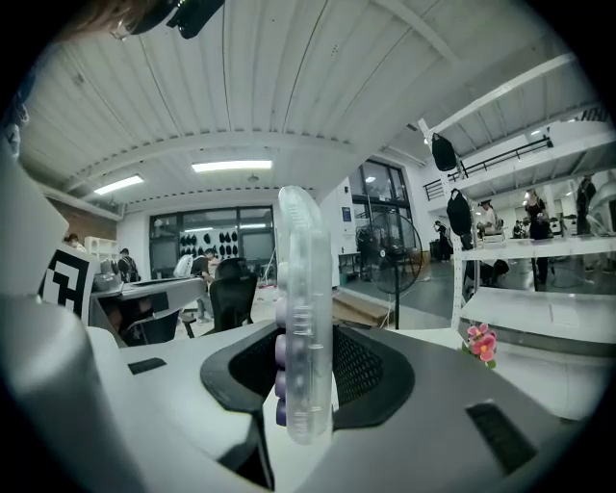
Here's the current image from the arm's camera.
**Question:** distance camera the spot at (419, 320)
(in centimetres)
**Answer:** 139.6 cm.

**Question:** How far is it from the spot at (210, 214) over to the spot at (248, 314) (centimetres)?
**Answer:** 334.4 cm.

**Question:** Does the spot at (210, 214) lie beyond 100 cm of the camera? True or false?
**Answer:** True.

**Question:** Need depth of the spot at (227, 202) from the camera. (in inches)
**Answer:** 129.1 in.

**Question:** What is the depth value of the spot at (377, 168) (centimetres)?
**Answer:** 537.0 cm.

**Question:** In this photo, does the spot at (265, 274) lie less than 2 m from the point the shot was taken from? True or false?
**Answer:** False.

